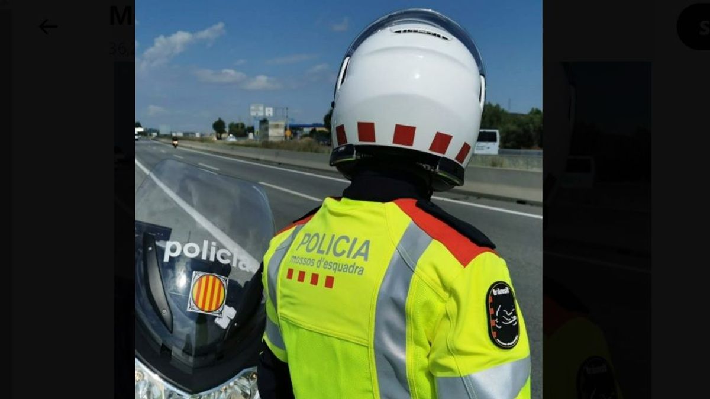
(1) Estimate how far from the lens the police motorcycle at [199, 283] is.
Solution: approximately 1.66 m
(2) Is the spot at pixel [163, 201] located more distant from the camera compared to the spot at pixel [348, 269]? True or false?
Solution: true
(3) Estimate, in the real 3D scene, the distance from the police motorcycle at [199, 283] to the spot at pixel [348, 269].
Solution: approximately 0.36 m
